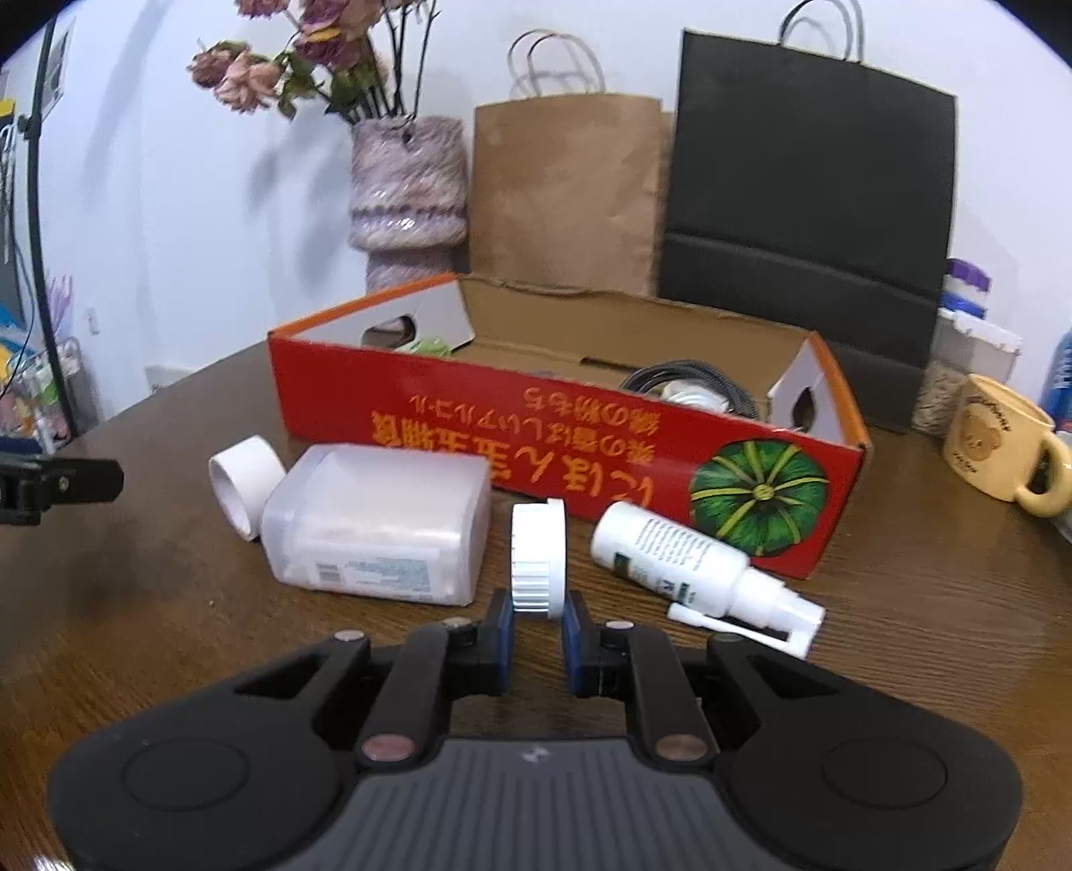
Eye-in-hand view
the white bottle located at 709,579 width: 34 mm.
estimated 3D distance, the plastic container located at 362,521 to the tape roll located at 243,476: 74 mm.
